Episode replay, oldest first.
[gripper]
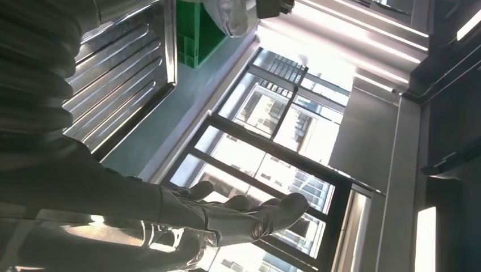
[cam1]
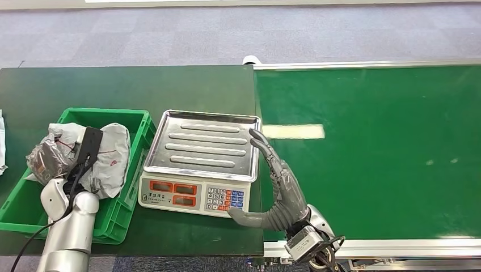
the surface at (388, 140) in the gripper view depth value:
288 centimetres
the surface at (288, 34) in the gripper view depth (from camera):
327 centimetres
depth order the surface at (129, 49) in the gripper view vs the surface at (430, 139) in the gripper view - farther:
the surface at (430, 139) in the gripper view
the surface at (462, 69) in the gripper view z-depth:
264 centimetres
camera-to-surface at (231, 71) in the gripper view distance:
332 centimetres
